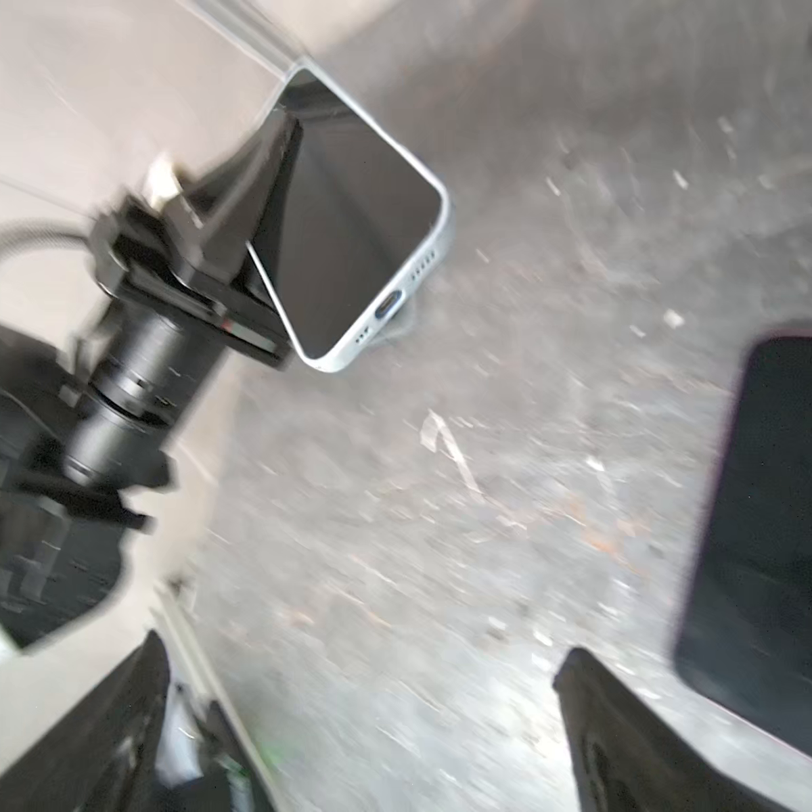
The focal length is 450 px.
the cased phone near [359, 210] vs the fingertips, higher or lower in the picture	higher
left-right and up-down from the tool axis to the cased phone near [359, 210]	0.1 cm to the right; 7.2 cm up
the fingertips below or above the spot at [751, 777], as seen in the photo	above
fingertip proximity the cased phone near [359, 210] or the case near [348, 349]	the case
